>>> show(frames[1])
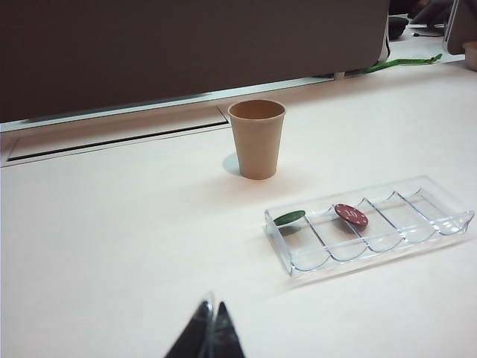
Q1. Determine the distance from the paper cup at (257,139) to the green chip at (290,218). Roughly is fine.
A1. About 11 cm, straight-line.

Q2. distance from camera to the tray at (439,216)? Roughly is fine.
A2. 38 cm from the camera.

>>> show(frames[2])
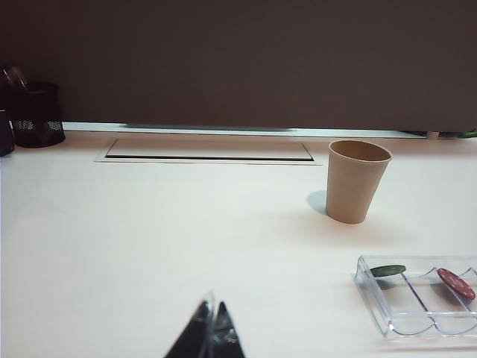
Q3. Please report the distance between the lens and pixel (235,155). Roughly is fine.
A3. Its depth is about 62 cm.

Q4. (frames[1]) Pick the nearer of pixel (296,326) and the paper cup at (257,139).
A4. Pixel (296,326) is the nearer one.

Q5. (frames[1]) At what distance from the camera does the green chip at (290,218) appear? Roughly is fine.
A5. The depth is 36 cm.

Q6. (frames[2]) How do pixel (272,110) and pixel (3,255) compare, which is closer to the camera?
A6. The nearer one is pixel (3,255).

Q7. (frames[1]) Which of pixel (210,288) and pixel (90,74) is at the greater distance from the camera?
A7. Pixel (90,74), I'd say.

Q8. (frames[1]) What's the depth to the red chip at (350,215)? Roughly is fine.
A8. About 37 cm from the camera.

